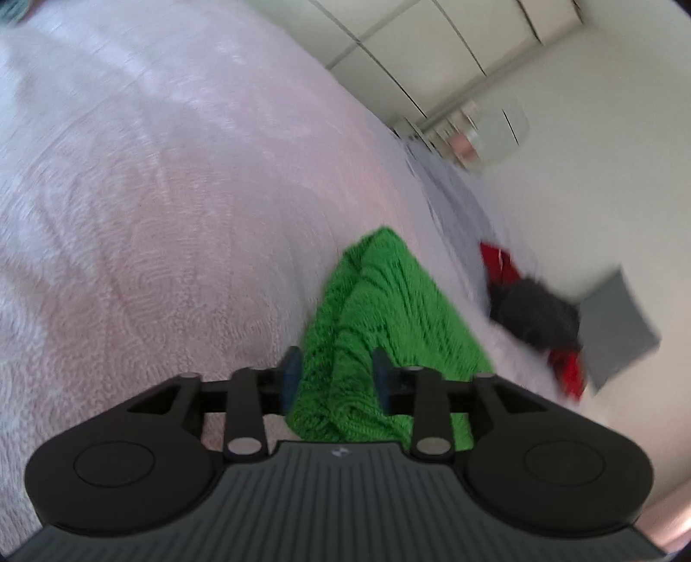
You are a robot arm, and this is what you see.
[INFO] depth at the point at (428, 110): 1.96 m
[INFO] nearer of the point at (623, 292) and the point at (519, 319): the point at (519, 319)
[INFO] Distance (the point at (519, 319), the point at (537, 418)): 0.76 m
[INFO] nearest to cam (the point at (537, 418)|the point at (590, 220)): the point at (537, 418)
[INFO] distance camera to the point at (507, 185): 1.59 m
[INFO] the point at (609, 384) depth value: 1.05 m
